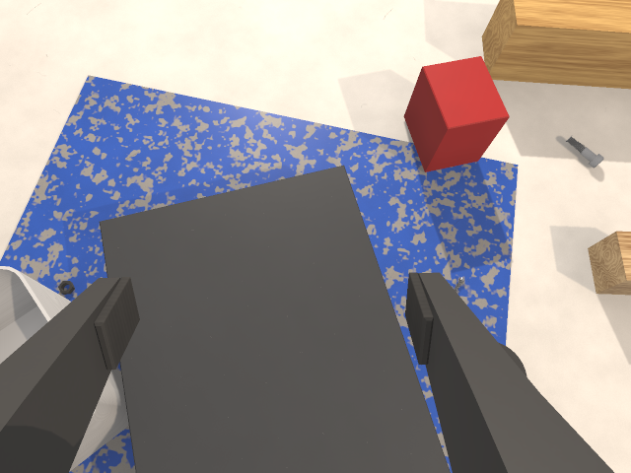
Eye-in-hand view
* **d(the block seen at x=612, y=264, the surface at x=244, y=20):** 41 centimeters.
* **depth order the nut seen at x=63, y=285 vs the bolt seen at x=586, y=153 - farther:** The bolt.
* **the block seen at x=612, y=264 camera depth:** 39 centimeters.
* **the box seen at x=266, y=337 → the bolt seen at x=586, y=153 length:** 34 centimeters.
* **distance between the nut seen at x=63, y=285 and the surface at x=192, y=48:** 25 centimeters.
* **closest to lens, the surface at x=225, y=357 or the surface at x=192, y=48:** The surface at x=225, y=357.
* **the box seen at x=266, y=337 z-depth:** 33 centimeters.
